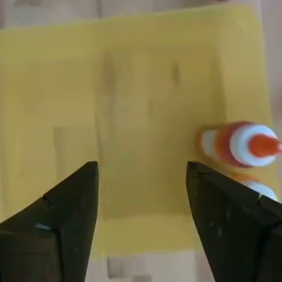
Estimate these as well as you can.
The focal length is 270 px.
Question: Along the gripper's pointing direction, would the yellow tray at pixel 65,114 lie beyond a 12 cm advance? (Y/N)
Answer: Y.

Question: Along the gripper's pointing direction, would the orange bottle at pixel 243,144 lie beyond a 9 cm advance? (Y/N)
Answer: N.

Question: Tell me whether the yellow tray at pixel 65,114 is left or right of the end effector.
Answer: left

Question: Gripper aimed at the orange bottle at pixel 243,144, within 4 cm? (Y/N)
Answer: N.

